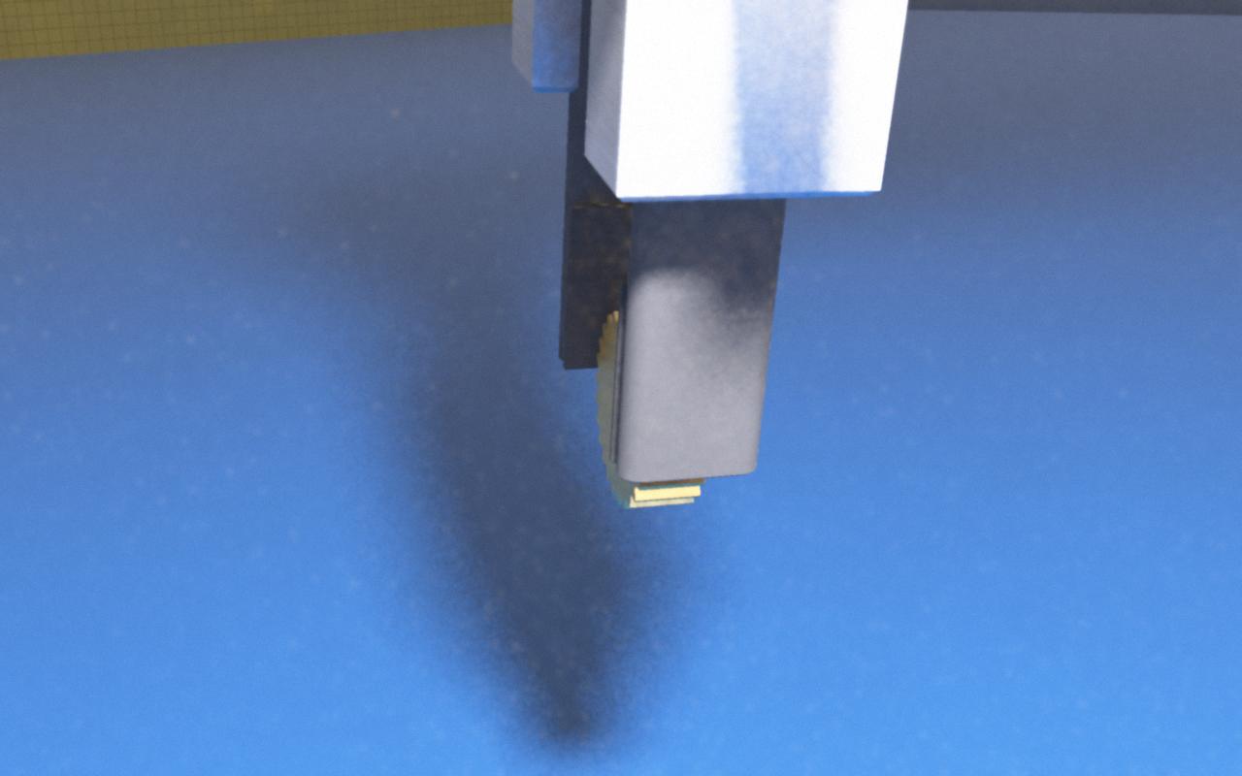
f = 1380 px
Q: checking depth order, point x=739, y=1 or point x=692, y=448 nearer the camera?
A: point x=739, y=1
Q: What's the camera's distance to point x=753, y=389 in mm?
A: 182 millimeters
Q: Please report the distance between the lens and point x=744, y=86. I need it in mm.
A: 152 millimeters
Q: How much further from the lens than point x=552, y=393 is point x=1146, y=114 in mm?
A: 845 millimeters
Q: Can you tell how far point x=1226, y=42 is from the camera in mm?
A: 2336 millimeters
